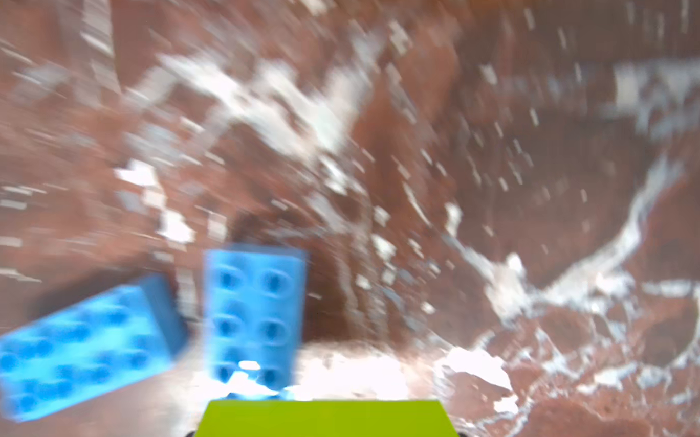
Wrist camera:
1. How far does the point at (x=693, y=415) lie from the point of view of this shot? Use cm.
Approximately 15 centimetres
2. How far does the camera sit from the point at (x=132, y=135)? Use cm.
Approximately 13 centimetres
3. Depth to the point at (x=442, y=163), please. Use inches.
Approximately 5 inches
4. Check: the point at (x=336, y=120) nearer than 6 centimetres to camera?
No
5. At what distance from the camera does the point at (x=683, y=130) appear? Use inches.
Approximately 5 inches
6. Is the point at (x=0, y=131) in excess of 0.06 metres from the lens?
Yes
